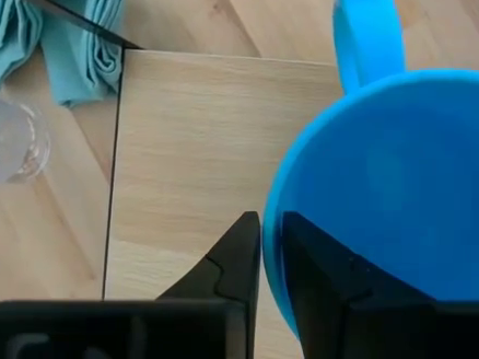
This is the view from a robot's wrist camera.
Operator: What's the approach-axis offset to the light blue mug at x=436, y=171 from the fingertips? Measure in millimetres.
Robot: 28 millimetres
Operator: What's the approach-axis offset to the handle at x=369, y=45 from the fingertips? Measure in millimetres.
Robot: 6 millimetres
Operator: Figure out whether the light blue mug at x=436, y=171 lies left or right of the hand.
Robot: right
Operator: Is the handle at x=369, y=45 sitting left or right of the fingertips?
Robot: right
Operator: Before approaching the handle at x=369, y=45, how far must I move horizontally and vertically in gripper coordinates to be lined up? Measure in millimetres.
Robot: 25 millimetres to the right; 52 millimetres up
